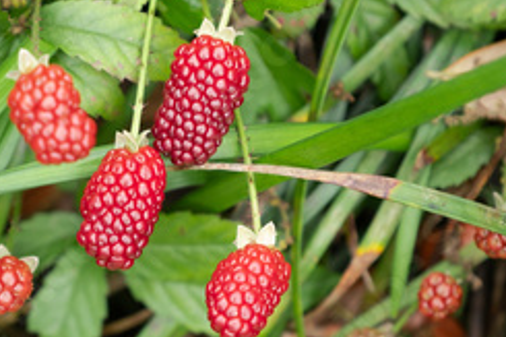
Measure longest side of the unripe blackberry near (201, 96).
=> 1 in
